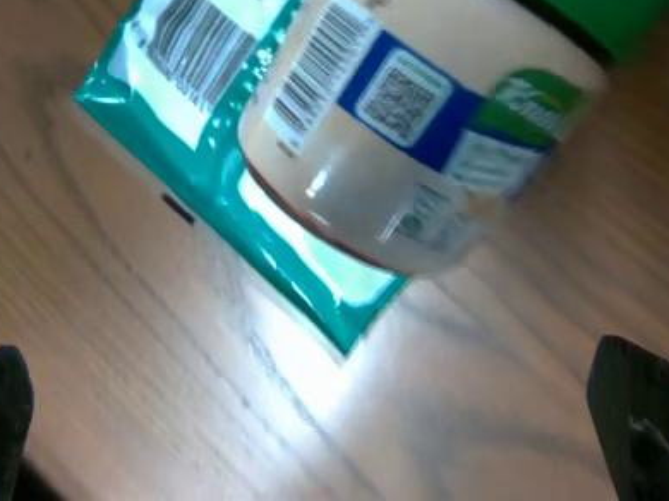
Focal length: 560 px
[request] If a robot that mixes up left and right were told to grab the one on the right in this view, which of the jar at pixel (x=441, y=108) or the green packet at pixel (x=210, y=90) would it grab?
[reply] The green packet
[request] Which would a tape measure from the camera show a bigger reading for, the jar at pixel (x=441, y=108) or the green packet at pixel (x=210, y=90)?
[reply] The green packet
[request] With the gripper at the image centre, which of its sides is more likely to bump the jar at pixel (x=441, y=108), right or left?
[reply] Right
